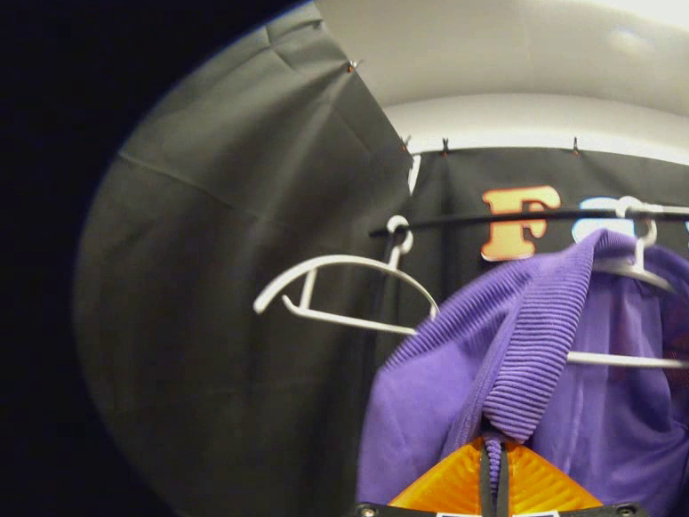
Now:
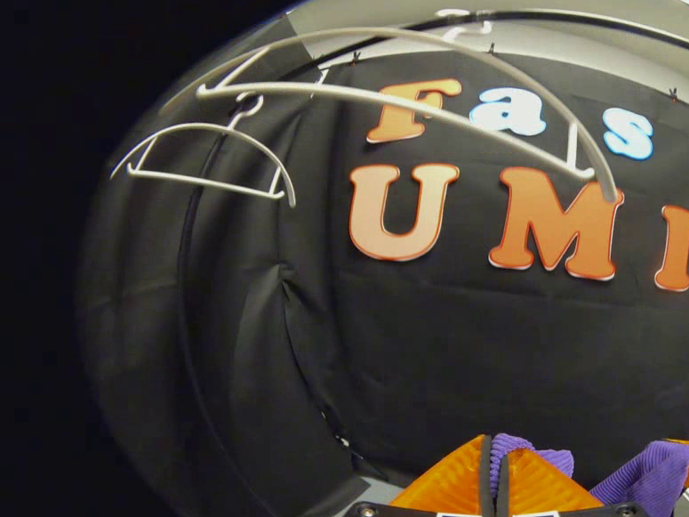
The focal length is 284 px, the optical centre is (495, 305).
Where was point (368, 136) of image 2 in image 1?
[482, 252]
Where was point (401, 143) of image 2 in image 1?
[514, 261]
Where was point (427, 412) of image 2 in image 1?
hidden
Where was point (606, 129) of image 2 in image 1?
out of view
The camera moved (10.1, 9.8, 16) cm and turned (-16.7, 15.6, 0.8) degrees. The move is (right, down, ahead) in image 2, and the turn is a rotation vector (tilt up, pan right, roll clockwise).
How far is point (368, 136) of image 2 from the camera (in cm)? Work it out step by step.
Match in image 1: (482, 252)
Lens distortion: too large to triangulate
Depth ~ 62.9 cm
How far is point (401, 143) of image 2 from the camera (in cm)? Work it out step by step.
Match in image 1: (514, 261)
Lens distortion: too large to triangulate
Depth ~ 64.8 cm
